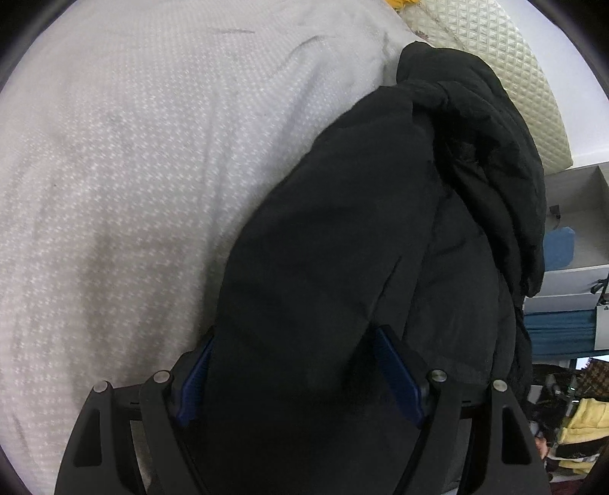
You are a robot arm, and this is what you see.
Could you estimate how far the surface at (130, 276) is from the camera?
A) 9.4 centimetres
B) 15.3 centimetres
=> A)
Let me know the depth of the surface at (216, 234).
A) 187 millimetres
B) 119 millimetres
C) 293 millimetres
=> B)
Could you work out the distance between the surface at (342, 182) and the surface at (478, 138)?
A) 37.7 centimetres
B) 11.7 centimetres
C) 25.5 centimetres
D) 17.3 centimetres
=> D)
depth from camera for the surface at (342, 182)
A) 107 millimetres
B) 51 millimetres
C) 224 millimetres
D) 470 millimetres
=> A)
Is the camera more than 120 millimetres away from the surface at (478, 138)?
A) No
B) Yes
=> B)
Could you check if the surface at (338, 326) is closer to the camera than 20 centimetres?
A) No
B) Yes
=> B)
